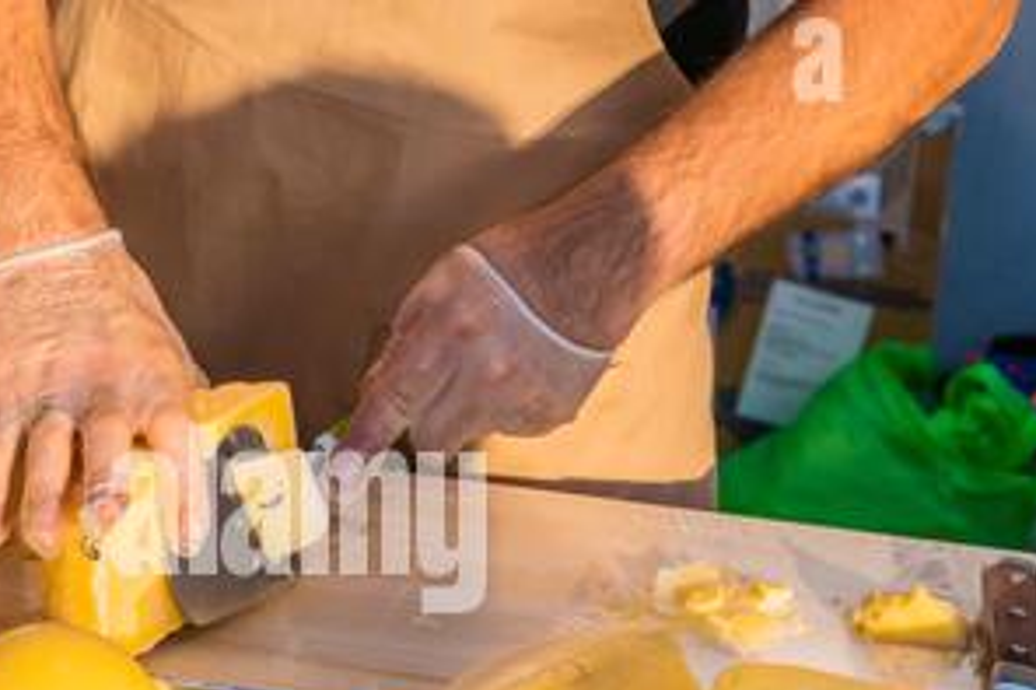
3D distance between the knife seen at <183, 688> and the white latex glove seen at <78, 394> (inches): 7.4
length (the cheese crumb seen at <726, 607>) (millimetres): 83
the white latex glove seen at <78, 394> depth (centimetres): 162.0
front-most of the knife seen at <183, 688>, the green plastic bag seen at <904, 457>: knife
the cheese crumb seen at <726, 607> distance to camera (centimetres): 166.7
